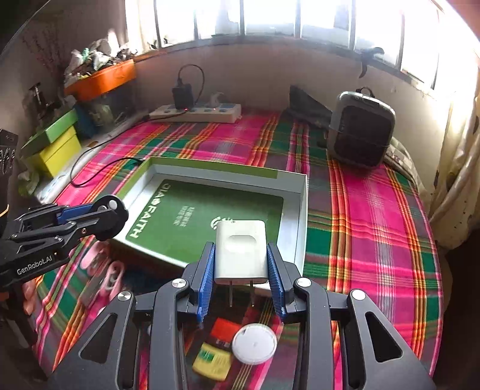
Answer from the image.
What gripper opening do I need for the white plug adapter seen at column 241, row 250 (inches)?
approx. 1.2 inches
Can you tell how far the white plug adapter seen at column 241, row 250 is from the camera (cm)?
approx. 10.4 centimeters
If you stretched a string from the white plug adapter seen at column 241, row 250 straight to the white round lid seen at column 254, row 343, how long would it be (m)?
approx. 0.080 meters
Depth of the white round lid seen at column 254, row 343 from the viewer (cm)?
approx. 10.9 centimeters
